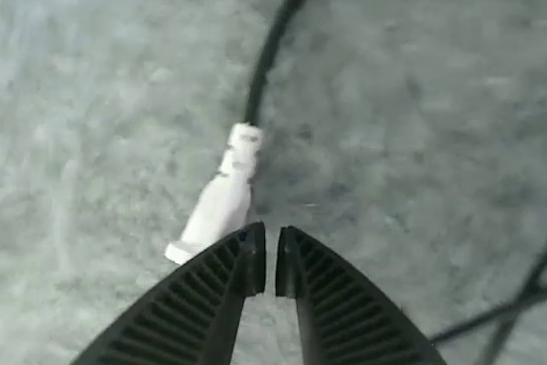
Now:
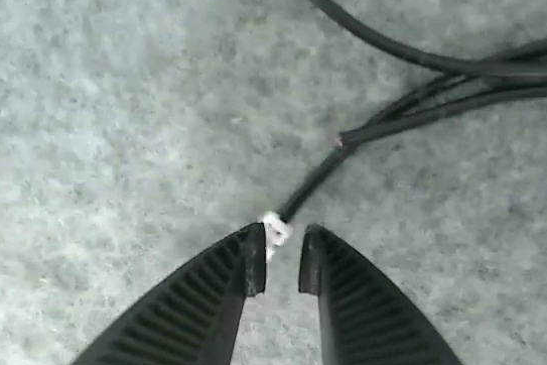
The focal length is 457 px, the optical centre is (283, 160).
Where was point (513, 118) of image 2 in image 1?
out of view
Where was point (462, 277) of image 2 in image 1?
[352, 154]
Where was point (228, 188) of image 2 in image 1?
[119, 32]
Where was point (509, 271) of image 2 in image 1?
[398, 151]
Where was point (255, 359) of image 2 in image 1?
[132, 231]
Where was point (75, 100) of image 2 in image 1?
out of view
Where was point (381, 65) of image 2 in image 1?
out of view
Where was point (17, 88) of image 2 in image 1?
out of view
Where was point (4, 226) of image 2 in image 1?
out of view
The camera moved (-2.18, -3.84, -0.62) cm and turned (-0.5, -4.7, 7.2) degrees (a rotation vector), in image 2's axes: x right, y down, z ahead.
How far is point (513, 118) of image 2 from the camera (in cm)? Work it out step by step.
Match in image 1: out of view, so can't triangulate
Estimated depth ~ 11.7 cm
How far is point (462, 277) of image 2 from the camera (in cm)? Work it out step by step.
Match in image 1: (352, 154)
Lens distortion: small
Without the rotation = (352, 154) rotated by (0.5, 4.7, -7.2) degrees = (389, 139)
Shift in y = 139 - 277 = -138 px
Pixels from centre = 139 - 160 = -21 px
Depth = (focal length * move down - pixels from centre * move ahead) / shift = (457 * (-3.84) - (-21) * (-0.62)) / (-138) = (-1754.88 - 13.02) / (-138) = -1767.9 / (-138) = 12.8 cm
